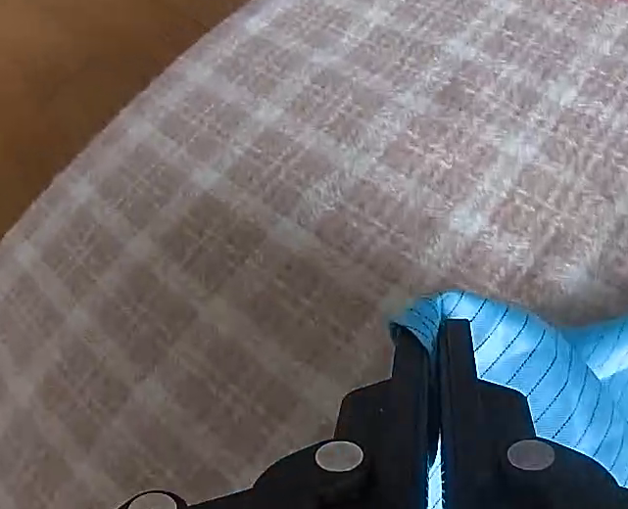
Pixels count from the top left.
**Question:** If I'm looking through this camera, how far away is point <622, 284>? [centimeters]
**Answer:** 18.1 cm

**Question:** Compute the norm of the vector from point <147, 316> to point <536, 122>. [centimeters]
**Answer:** 16.3 cm

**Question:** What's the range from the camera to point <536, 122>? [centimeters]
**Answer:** 21.7 cm

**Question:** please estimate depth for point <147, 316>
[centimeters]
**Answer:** 21.5 cm

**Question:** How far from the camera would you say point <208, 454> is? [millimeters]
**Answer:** 189 mm

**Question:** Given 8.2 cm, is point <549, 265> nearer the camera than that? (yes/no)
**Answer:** No

